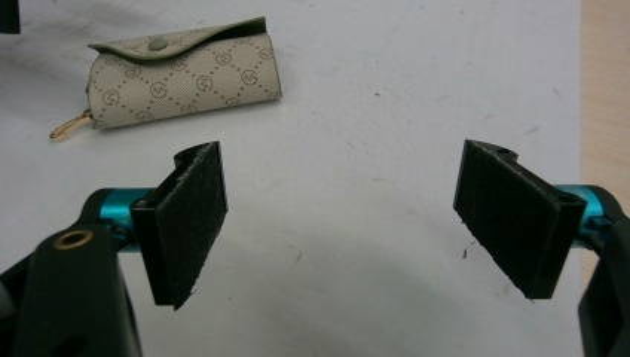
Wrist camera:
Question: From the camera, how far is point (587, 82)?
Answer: From where the picture was taken, point (587, 82) is about 207 millimeters away.

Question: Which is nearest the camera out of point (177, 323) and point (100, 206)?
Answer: Out of point (177, 323) and point (100, 206), closest to the camera is point (100, 206).

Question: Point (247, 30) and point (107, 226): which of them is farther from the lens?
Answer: Comparing point (247, 30) with point (107, 226), the object at greater depth is point (247, 30).

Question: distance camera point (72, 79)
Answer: In this image, the depth of point (72, 79) is roughly 210 millimeters.

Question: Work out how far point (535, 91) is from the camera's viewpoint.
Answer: Measured from the camera, point (535, 91) is 194 millimeters away.

